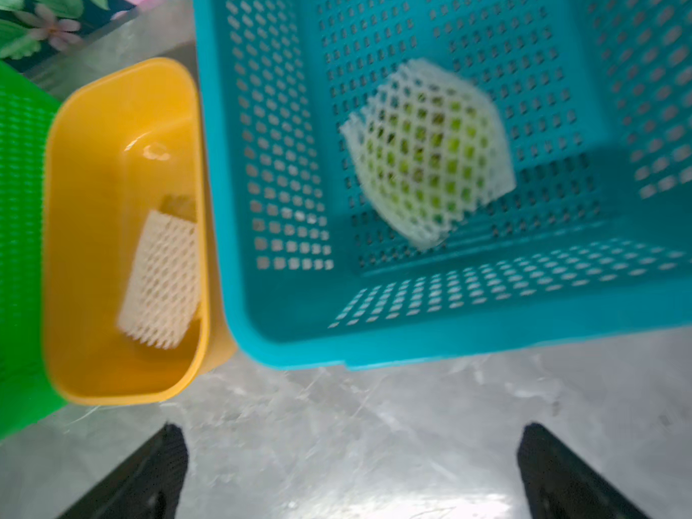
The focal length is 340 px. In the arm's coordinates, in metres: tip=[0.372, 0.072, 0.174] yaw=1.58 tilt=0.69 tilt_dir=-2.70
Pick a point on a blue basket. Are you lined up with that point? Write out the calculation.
Blue basket: at (637, 61)
Going straight down, the gripper lands at: (417, 360)
Error right in the image ~ 0.133 m
Error up in the image ~ 0.165 m
Image right, in the arm's axes = (cos(yaw), sin(yaw)) = (cos(1.58), sin(1.58)) = (-0.009, 1.000)
Image up, in the arm's axes = (-sin(yaw), cos(yaw)) = (-1.000, -0.009)
Move = error right * image right + error up * image up = 0.133 * (-0.009, 1.000) + 0.165 * (-1.000, -0.009) = (-0.166, 0.132) m
New position = tip + move = (0.372, 0.072) + (-0.166, 0.132) = (0.206, 0.204) m
Length of the move = sqrt((-0.166)**2 + 0.132**2) = 0.212 m
Lined up (within 0.02 m)? 0.212 >= 0.02, so no
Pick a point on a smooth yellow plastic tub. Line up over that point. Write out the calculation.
Smooth yellow plastic tub: at (124, 149)
Going straight down, the gripper lands at: (417, 360)
Error right in the image ~ -0.287 m
Error up in the image ~ 0.182 m
Image right, in the arm's axes = (cos(yaw), sin(yaw)) = (cos(1.58), sin(1.58)) = (-0.009, 1.000)
Image up, in the arm's axes = (-sin(yaw), cos(yaw)) = (-1.000, -0.009)
Move = error right * image right + error up * image up = -0.287 * (-0.009, 1.000) + 0.182 * (-1.000, -0.009) = (-0.179, -0.289) m
New position = tip + move = (0.372, 0.072) + (-0.179, -0.289) = (0.193, -0.217) m
Length of the move = sqrt((-0.179)**2 + (-0.289)**2) = 0.340 m
Lined up before the move (within 0.02 m)? 0.340 >= 0.02, so no
